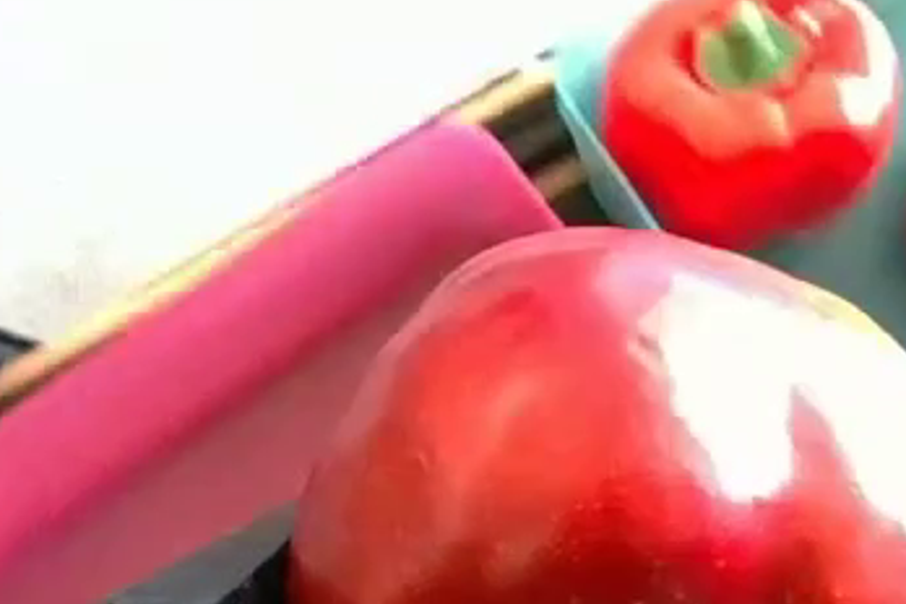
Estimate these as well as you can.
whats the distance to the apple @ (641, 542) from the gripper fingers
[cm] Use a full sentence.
From the end effector fingertips to the apple @ (641, 542) it is 4.4 cm.
